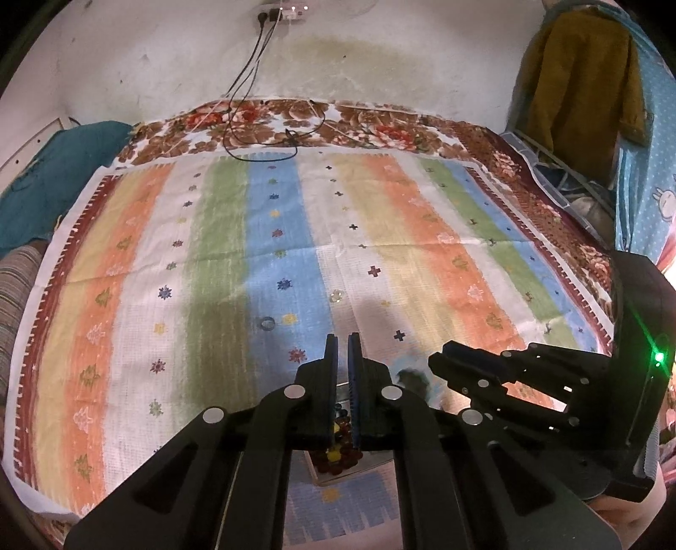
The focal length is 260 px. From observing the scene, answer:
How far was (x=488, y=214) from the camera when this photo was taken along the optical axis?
0.635 metres

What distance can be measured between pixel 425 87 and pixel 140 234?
112.7 cm

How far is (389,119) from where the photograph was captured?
846 millimetres

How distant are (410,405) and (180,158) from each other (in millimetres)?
789

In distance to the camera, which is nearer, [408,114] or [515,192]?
[515,192]

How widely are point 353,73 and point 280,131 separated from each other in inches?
15.40

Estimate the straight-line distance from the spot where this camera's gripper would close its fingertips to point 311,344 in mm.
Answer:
204

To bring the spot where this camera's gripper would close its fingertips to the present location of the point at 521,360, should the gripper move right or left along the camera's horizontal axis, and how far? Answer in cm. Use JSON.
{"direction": "right", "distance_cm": 11.9}

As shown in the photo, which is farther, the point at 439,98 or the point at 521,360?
the point at 439,98

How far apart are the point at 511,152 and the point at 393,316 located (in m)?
1.113

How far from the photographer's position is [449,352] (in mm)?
165

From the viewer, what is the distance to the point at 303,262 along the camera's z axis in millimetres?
410

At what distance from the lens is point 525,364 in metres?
0.132

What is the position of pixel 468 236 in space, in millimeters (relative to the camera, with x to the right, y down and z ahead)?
(286, -97, 536)

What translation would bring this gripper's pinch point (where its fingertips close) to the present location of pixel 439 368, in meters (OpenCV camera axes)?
(0.066, 0.025, 0.030)

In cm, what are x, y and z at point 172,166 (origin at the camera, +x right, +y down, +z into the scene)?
(-45.8, -30.2, 54.1)

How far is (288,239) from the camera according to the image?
1.441 feet

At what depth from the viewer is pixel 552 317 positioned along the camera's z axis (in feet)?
1.369

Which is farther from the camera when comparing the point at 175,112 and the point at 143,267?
the point at 175,112

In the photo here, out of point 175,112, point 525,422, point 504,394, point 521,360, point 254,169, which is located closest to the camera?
point 525,422

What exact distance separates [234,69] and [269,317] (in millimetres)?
892

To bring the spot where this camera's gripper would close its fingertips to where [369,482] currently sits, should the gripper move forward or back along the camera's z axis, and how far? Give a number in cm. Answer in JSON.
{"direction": "forward", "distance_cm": 8.4}

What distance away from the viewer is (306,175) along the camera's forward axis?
0.584 m

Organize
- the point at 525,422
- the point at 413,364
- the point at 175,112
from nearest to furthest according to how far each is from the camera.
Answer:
the point at 525,422 < the point at 413,364 < the point at 175,112

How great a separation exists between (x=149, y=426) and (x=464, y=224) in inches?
27.64

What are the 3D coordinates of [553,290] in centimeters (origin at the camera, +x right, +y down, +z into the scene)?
(51.3, 2.6, 47.7)

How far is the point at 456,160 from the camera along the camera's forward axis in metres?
0.823
